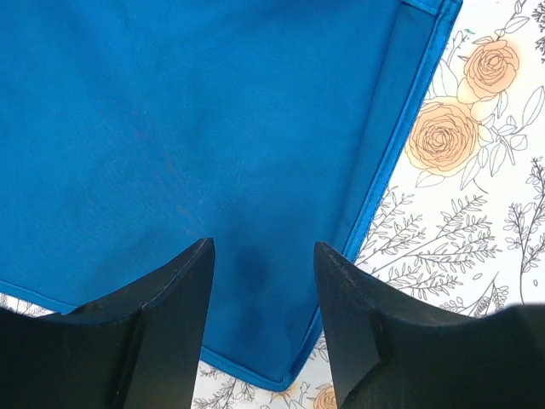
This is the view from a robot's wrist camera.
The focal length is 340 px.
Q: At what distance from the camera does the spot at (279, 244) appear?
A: approx. 19.0cm
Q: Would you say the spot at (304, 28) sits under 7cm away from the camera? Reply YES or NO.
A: NO
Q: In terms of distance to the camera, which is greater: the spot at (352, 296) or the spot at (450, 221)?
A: the spot at (450, 221)
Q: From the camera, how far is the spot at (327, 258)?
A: approx. 11.7cm
